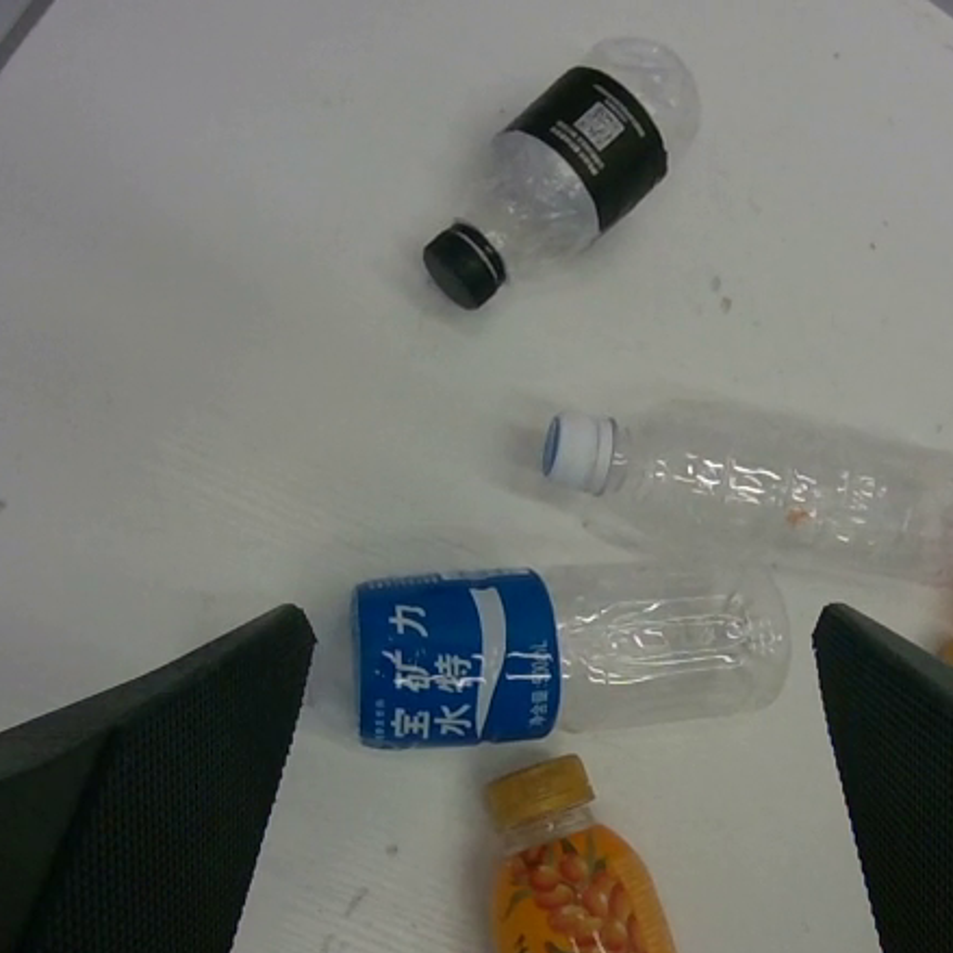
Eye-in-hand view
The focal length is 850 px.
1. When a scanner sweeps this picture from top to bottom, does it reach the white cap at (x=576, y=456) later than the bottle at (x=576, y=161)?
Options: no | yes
yes
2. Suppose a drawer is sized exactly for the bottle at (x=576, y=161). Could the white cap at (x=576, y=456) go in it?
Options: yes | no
yes
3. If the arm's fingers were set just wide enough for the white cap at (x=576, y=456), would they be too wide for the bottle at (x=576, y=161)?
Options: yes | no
no
